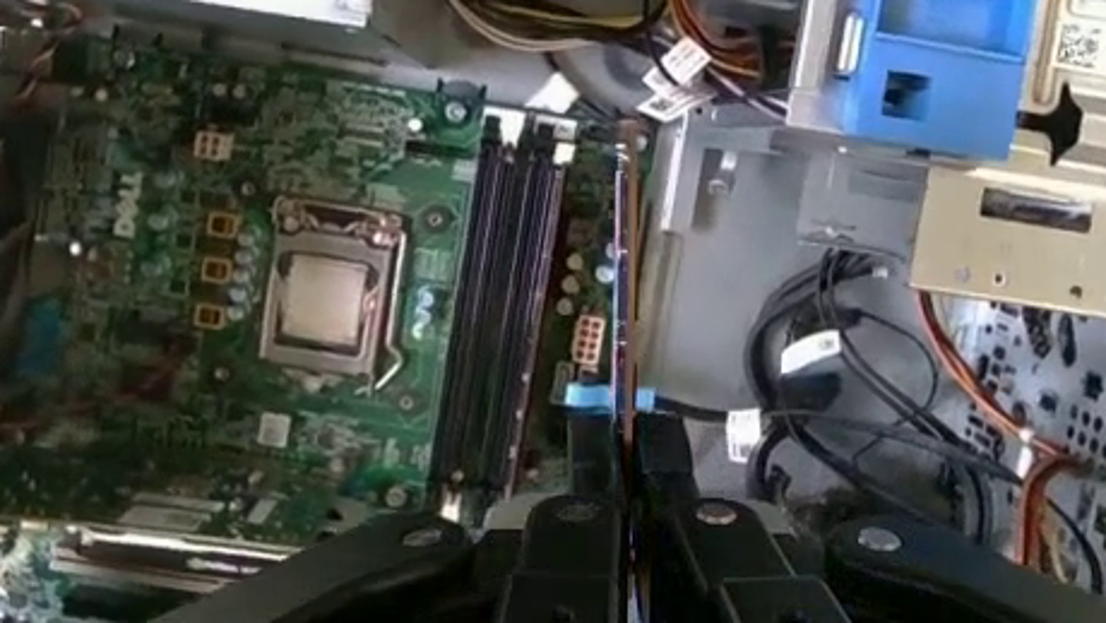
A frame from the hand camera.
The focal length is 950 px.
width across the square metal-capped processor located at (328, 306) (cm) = 5.0
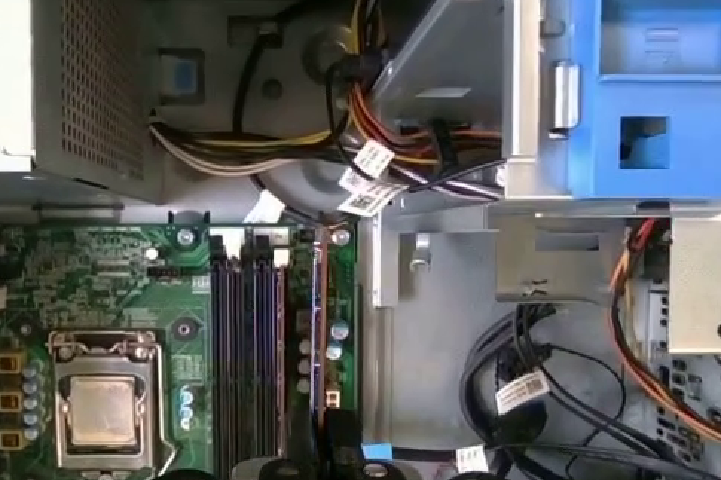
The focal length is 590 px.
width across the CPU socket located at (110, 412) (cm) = 4.9
